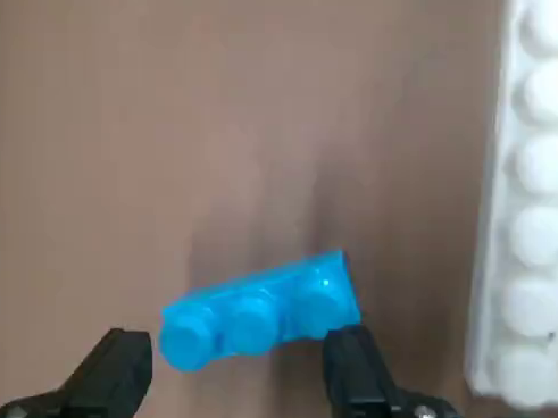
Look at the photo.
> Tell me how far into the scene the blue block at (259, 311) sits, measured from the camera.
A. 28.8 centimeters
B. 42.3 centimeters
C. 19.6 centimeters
C
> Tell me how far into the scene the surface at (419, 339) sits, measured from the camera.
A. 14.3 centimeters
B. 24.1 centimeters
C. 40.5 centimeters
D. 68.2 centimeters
B
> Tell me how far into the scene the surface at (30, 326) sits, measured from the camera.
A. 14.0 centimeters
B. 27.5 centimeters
B
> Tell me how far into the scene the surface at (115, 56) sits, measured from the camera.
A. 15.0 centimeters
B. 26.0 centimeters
B
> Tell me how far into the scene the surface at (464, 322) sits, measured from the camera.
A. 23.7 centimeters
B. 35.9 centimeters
A
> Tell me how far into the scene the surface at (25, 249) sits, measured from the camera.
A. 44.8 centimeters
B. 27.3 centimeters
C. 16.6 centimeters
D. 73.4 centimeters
B
